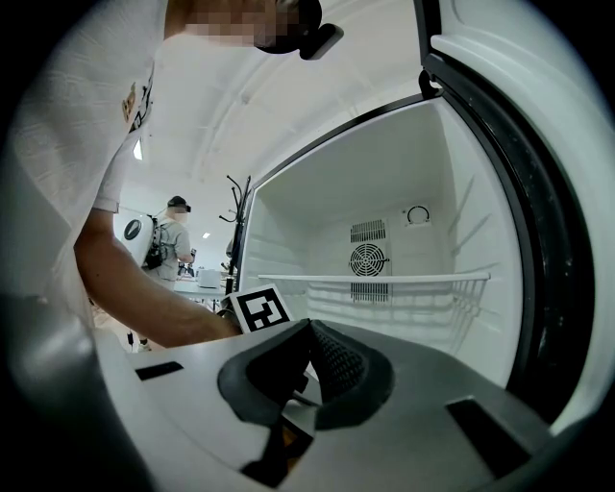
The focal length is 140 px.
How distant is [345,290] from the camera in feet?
1.167

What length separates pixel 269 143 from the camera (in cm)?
143.6

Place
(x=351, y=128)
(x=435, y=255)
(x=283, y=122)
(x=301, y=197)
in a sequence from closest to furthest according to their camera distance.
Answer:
(x=351, y=128), (x=435, y=255), (x=301, y=197), (x=283, y=122)

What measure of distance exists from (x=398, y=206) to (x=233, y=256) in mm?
768

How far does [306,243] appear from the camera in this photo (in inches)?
17.38

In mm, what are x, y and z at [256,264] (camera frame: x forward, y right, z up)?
(312, -116, -45)

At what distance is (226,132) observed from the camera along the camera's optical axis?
123.3 cm

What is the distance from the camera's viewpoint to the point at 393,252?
11.78 inches

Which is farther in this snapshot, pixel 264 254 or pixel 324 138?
pixel 264 254

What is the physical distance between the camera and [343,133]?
0.598 feet

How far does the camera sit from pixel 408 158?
193mm

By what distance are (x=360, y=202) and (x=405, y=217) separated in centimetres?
11.4

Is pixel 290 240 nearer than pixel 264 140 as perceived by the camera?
Yes

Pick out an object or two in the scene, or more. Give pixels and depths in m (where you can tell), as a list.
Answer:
- wire shelf (384, 280)
- fan grille (367, 260): 0.334 m

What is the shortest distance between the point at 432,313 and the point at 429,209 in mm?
222

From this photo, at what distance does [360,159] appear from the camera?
0.221 metres

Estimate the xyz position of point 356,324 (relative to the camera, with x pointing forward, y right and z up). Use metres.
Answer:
(0.312, 0.117, -0.191)

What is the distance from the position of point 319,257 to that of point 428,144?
0.367 meters
